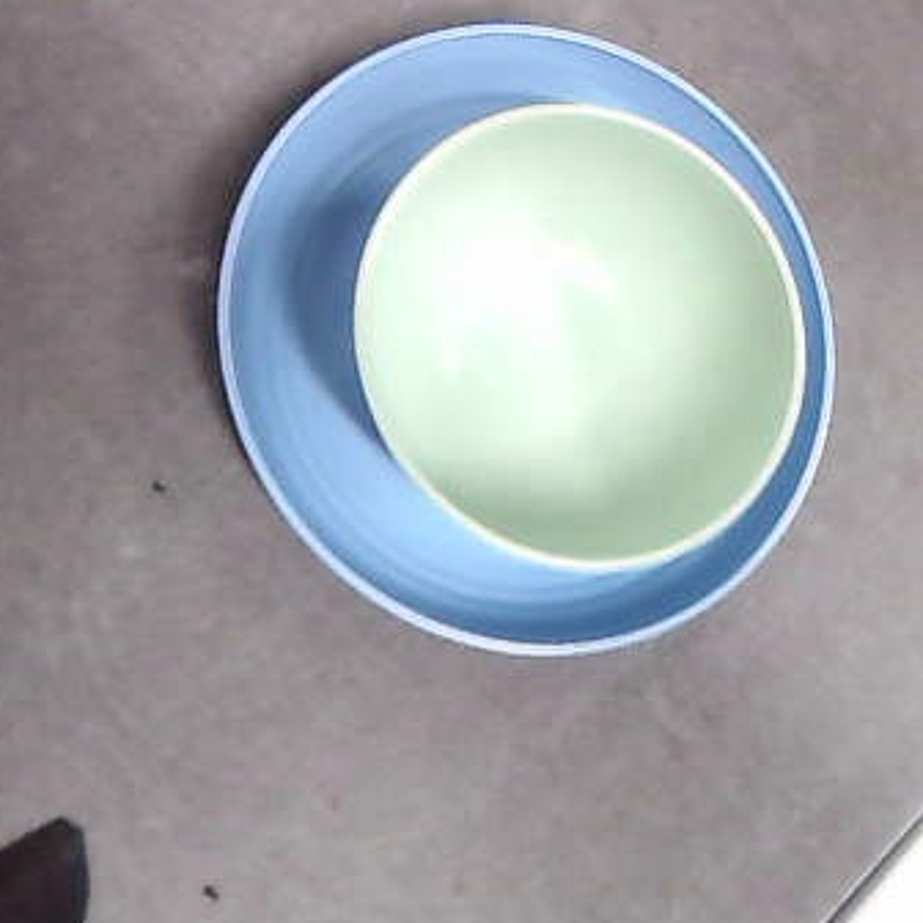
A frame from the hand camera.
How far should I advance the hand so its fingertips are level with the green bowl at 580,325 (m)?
Approximately 0.31 m.

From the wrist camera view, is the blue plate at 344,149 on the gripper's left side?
Yes.

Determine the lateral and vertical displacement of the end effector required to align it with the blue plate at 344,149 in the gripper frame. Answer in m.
Left by 0.07 m, then up by 0.05 m.

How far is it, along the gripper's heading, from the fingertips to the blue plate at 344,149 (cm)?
Approximately 31 cm.

